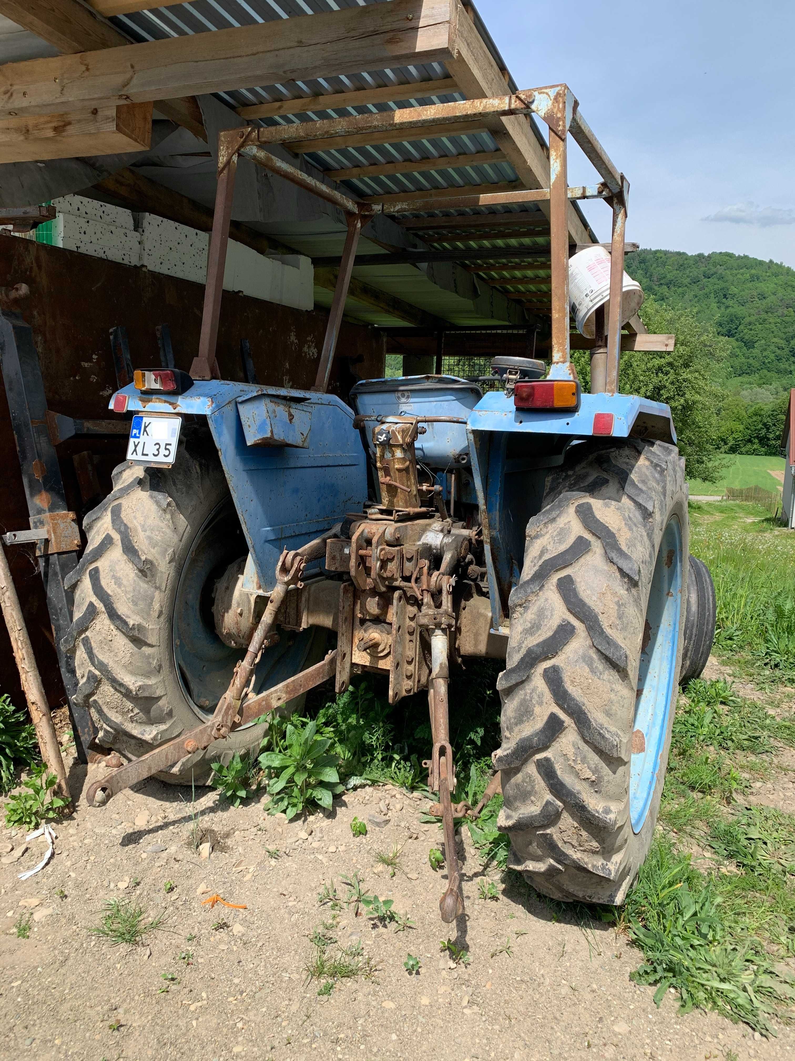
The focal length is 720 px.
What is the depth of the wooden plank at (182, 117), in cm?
336.5
